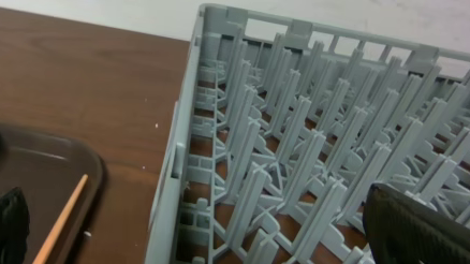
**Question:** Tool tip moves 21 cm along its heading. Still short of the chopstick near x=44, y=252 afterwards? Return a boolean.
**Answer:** false

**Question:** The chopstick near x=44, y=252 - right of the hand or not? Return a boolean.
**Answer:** false

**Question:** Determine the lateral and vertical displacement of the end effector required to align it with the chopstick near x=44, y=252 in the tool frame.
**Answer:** 10.1 cm left, then 13.4 cm down

